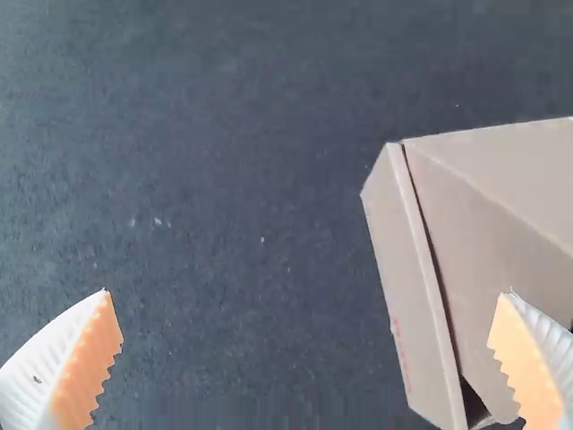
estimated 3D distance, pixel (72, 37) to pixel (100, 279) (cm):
19
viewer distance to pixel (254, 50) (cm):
31
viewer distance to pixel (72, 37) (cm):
31
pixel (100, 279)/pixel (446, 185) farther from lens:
pixel (100, 279)
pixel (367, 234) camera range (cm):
29
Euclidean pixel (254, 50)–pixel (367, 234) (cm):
14
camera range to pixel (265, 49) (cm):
31
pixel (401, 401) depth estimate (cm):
27
